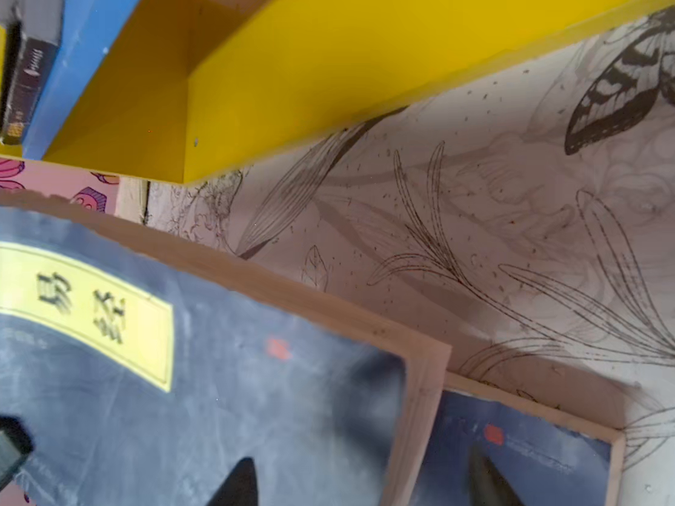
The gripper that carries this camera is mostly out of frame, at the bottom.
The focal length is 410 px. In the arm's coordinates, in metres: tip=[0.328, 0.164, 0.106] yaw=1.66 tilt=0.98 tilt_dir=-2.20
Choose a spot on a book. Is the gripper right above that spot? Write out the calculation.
Book: pixel (166, 385)
Spot straight below the gripper: (520, 415)
Gap right in the image ≈ -0.075 m
Gap up in the image ≈ 0.012 m
Image right, in the arm's axes = (cos(yaw), sin(yaw)) = (cos(1.66), sin(1.66)) = (-0.089, 0.996)
Image up, in the arm's axes = (-sin(yaw), cos(yaw)) = (-0.996, -0.089)
Move = gap right × image right + gap up × image up = -0.075 × (-0.089, 0.996) + 0.012 × (-0.996, -0.089) = (-0.005, -0.076) m
Target = tip + move = (0.328, 0.164) + (-0.005, -0.076) = (0.323, 0.088) m
Length of the move = √((-0.005)² + (-0.076)²) = 0.076 m
Lined up (within 0.02 m)? 0.076 ≥ 0.02, so no
